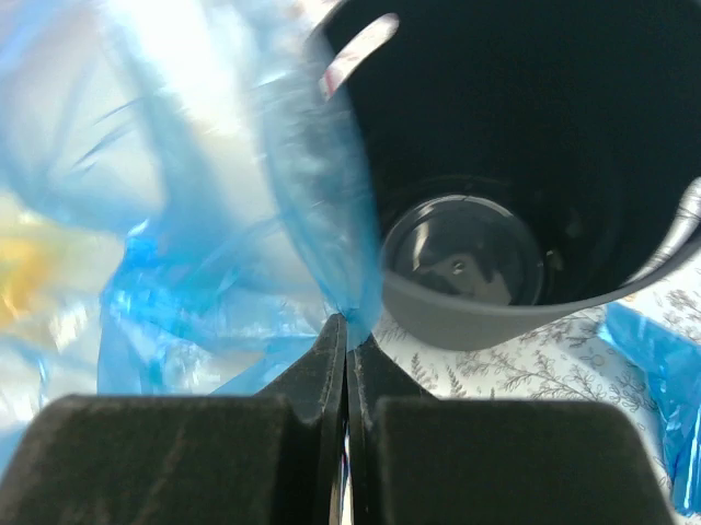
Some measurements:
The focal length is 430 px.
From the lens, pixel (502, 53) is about 26.4 cm away.
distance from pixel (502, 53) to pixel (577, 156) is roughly 8.7 cm
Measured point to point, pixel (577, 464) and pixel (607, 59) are 26.8 cm apart.
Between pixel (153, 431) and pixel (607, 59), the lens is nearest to pixel (153, 431).
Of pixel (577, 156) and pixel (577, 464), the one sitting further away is pixel (577, 156).
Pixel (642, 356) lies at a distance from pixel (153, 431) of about 35.8 cm.
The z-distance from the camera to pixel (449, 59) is 27.0 cm.
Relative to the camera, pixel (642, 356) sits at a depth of 30.6 cm.
